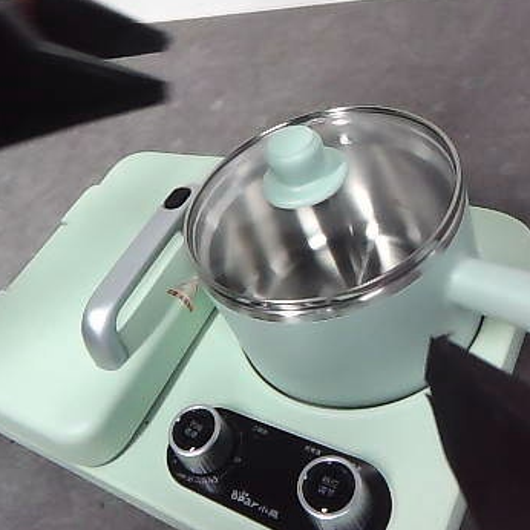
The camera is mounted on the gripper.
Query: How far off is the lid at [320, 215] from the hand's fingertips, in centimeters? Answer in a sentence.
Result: Right now, the lid at [320, 215] is 26.1cm from the gripper tips.
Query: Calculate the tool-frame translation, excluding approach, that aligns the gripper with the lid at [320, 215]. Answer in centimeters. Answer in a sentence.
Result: To line the gripper up with the lid at [320, 215] in its own frame, it should move 7.7cm right and 7.2cm down.
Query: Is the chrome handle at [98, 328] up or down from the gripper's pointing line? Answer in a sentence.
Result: In the gripper's frame, pointing straight at the chrome handle at [98, 328] requires the gripper to move down.
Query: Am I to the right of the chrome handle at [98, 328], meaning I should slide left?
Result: Yes
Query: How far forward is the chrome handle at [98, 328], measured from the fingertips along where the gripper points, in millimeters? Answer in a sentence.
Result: For the fingertips to be even with the chrome handle at [98, 328], the arm must advance 262mm.
